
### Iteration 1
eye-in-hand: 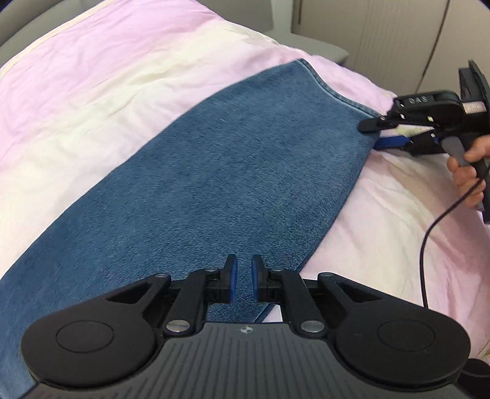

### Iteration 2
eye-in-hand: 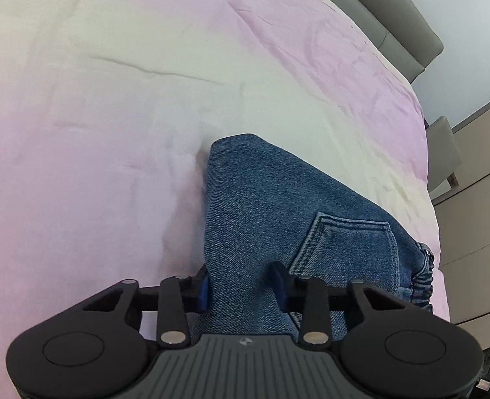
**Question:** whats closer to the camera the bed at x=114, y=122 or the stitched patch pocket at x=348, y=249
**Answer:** The bed

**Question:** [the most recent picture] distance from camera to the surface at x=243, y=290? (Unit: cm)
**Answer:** 12.9 cm

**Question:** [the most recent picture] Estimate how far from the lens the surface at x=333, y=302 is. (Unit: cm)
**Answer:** 9.0 cm

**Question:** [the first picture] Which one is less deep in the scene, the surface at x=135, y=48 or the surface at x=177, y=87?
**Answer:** The surface at x=177, y=87

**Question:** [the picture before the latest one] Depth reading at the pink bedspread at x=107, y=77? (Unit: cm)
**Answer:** 37.8 cm

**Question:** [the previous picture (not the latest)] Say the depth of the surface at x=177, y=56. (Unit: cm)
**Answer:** 40.4 cm

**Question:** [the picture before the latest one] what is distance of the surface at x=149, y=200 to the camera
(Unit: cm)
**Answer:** 22.1 cm

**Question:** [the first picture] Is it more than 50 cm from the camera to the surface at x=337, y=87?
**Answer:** No

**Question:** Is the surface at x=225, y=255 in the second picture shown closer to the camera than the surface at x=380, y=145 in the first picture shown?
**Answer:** Yes

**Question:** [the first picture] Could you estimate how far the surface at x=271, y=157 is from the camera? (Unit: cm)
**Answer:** 24.2 cm

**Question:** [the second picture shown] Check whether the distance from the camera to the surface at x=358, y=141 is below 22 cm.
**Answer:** No

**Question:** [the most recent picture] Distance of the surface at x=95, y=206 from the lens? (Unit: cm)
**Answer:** 12.4 cm

